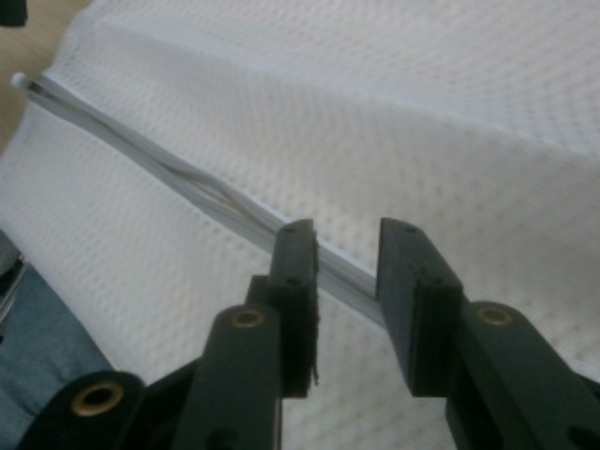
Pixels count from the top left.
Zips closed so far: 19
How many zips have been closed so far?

19 zips

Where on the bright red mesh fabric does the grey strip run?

The mesh fabric is white, not red, and the grey strip runs diagonally across it from the upper left toward the gripper.

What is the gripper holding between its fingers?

The gripper doesn't appear to be holding anything, as there is an open gap between its fingers.

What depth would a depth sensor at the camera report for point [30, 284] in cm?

29 cm

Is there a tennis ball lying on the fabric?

No, there is no tennis ball on the fabric.

